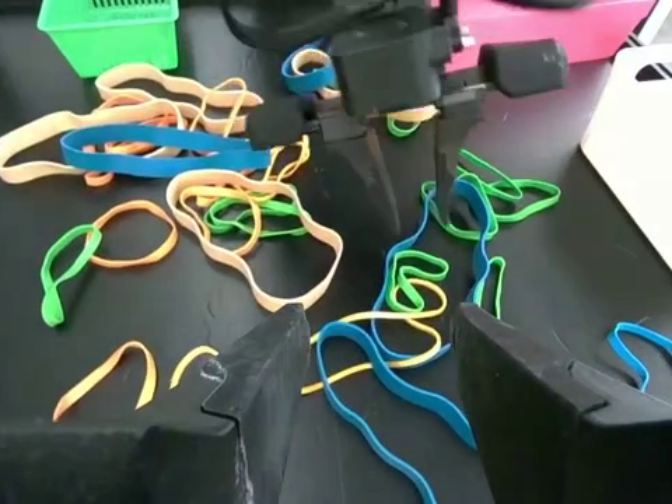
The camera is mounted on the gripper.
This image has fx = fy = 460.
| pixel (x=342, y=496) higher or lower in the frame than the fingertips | Lower. |
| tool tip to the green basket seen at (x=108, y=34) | 406 mm. |
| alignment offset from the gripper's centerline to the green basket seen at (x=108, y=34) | 214 mm to the left and 91 mm up. |
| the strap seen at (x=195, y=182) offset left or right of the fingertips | 121 mm to the left. |
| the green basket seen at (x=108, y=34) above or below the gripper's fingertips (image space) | Above. |
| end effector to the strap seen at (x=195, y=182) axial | 239 mm. |
